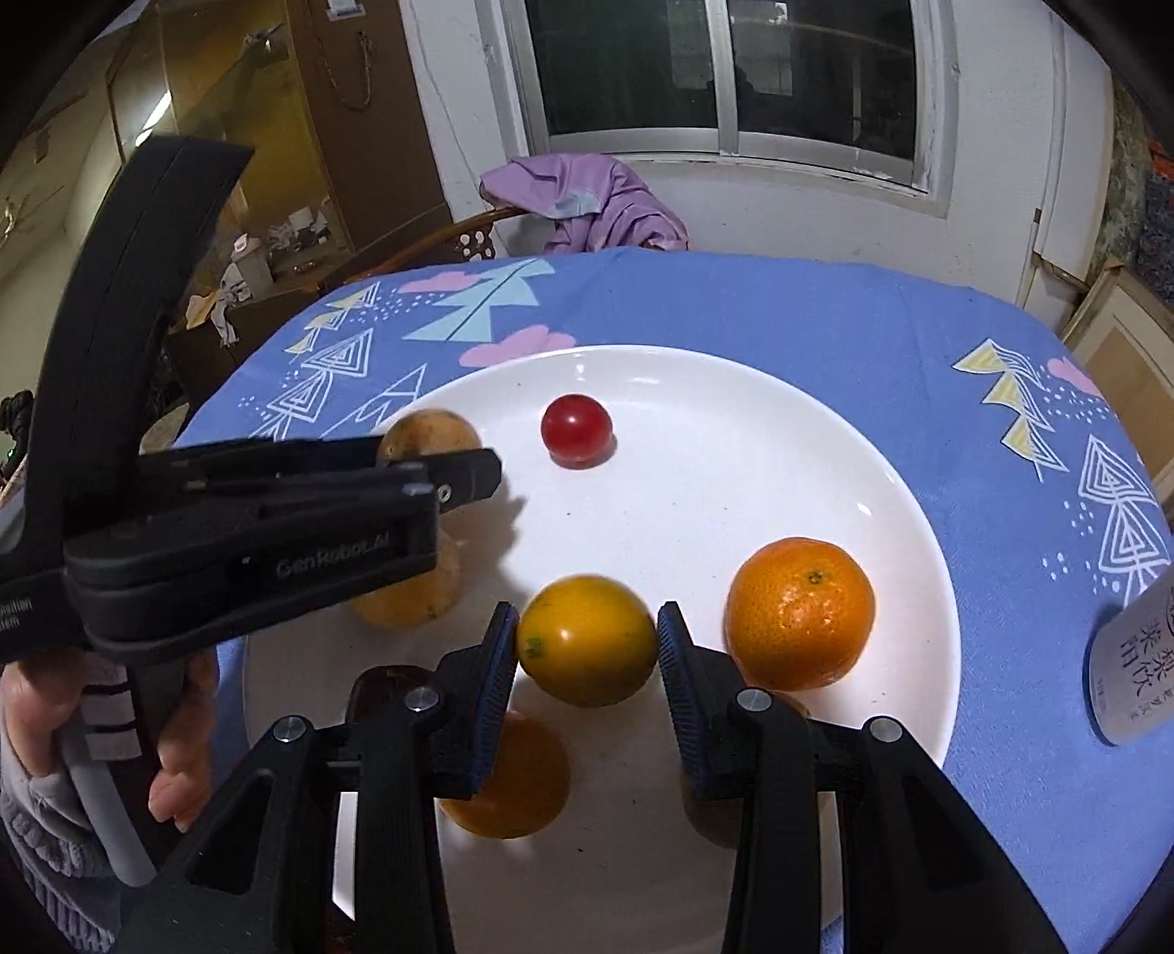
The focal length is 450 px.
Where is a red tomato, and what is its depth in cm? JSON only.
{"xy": [577, 425], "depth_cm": 18.9}
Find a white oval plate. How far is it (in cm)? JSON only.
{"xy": [727, 461], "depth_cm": 19.0}
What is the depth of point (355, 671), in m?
0.15
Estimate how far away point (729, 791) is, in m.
0.06
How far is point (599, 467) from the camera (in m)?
0.20
